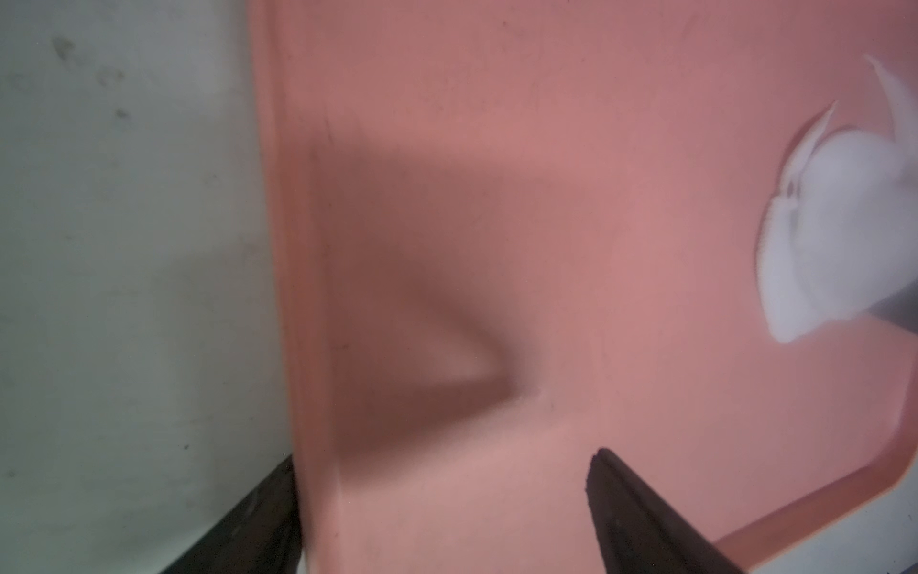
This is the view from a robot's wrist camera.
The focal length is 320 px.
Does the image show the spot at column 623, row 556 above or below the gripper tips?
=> below
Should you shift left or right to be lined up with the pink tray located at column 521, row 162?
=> right
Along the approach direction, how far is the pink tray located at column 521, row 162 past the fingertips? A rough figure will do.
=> 5 cm
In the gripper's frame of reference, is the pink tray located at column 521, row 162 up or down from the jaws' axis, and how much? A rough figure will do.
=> 7 cm up
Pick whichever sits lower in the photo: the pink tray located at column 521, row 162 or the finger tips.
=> the finger tips
